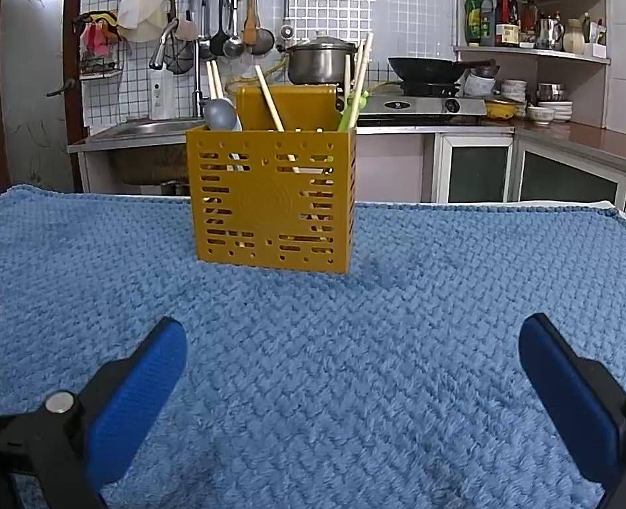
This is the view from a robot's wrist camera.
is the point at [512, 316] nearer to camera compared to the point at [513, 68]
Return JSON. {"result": true}
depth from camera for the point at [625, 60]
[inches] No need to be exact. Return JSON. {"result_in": 46}
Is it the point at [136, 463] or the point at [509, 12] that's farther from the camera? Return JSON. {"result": "point at [509, 12]"}
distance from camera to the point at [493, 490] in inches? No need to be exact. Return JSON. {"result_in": 6}
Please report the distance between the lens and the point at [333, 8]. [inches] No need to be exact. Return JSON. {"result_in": 60}
